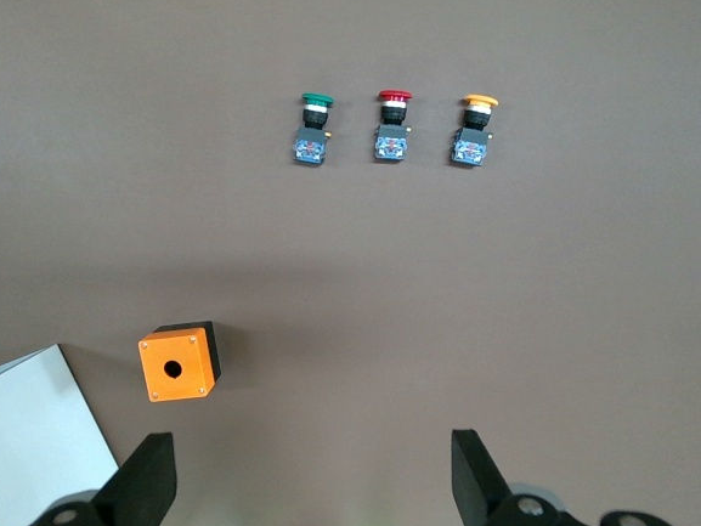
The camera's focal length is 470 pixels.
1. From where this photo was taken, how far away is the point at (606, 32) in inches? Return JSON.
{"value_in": 21.7}
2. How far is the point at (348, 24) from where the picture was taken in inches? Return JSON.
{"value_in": 21.8}
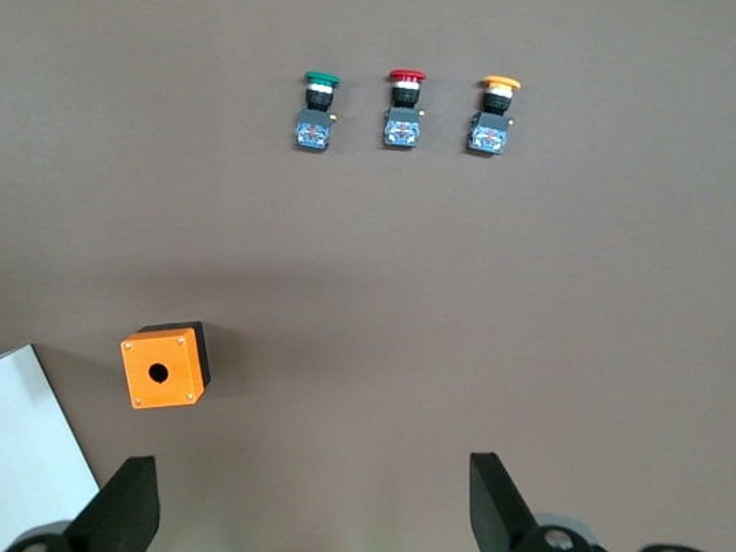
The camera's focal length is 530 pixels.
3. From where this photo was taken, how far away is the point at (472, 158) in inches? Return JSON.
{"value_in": 23.4}
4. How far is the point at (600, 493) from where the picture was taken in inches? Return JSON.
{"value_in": 26.4}
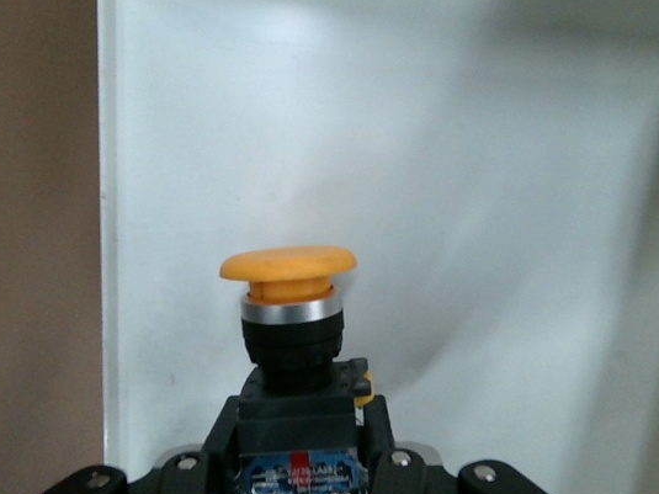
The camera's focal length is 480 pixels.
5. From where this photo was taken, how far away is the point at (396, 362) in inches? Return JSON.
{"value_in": 7.6}
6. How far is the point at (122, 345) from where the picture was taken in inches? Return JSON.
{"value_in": 7.3}
